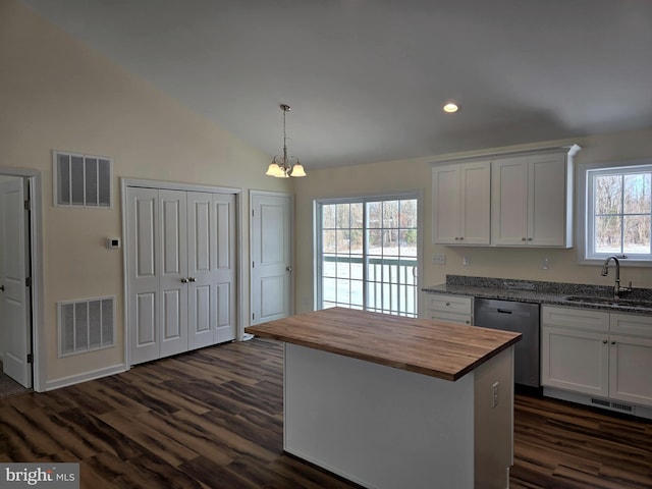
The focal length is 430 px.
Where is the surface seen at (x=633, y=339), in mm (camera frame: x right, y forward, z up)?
(2398, 3377, -744)

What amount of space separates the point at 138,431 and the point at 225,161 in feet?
11.2

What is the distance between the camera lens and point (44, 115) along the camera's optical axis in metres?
4.01

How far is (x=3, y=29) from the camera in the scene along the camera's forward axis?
12.2ft

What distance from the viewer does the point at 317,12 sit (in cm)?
309

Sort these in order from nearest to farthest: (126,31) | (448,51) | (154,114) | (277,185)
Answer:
(448,51), (126,31), (154,114), (277,185)

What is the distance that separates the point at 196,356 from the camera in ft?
17.1

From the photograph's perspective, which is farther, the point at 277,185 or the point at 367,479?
the point at 277,185

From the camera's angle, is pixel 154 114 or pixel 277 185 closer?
pixel 154 114

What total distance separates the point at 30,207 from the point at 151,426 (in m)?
2.33

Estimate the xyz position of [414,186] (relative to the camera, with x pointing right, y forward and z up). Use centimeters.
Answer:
(108, 530, 71)

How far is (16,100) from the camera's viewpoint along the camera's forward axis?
12.6ft

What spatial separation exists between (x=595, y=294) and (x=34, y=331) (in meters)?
5.30

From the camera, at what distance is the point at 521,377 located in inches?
156

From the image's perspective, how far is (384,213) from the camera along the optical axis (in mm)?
5648

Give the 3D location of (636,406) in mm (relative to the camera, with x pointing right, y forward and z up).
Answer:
(2467, 3439, -1292)

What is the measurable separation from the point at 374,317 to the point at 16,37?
12.8ft

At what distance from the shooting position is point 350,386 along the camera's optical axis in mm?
2574

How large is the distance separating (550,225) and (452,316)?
1.27 m

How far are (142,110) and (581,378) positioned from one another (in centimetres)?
501

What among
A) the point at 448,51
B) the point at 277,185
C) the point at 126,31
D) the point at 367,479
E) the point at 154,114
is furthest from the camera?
the point at 277,185

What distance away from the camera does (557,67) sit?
3.20 meters
